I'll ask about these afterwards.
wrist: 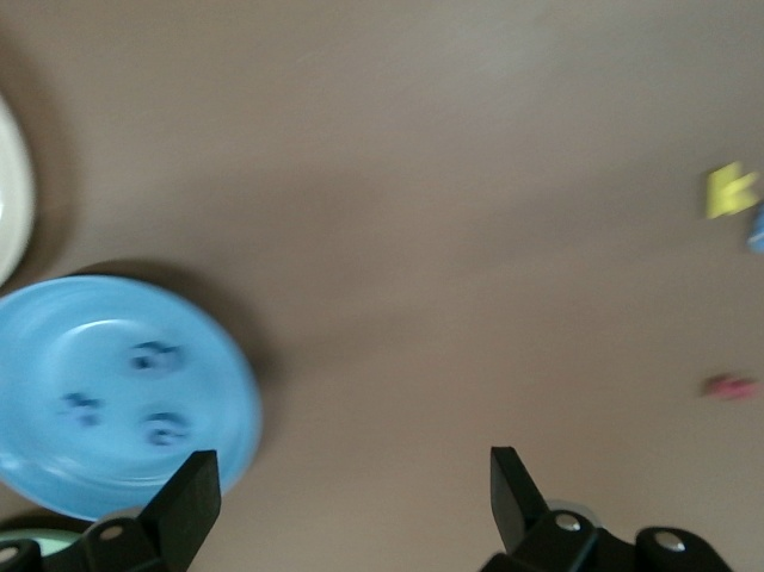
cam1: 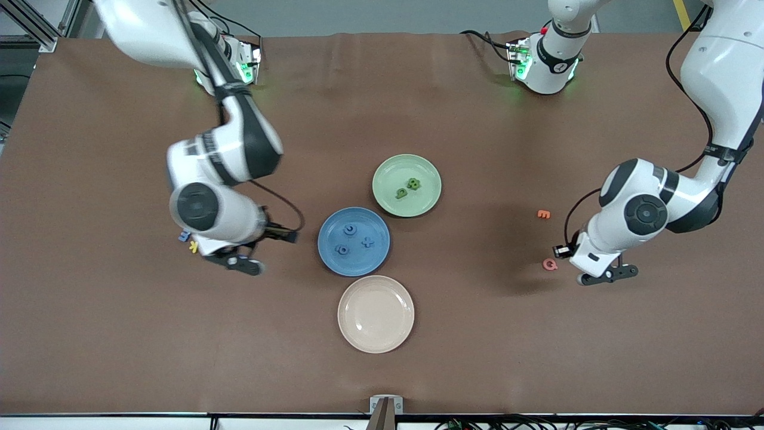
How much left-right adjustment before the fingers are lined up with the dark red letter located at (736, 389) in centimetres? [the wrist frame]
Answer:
right 30.2
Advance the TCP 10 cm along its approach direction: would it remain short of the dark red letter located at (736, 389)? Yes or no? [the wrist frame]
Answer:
yes
